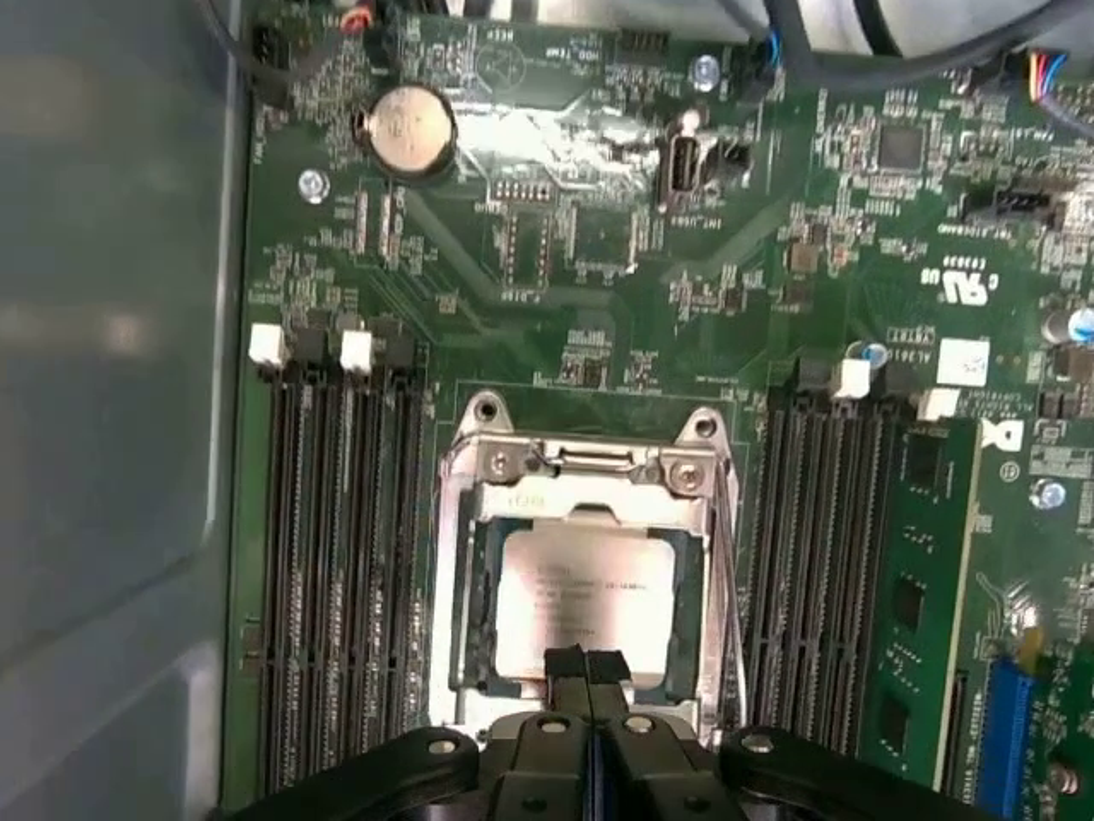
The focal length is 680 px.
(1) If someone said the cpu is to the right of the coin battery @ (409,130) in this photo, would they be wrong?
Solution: no
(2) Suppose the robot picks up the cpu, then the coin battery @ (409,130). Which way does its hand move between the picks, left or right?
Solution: left
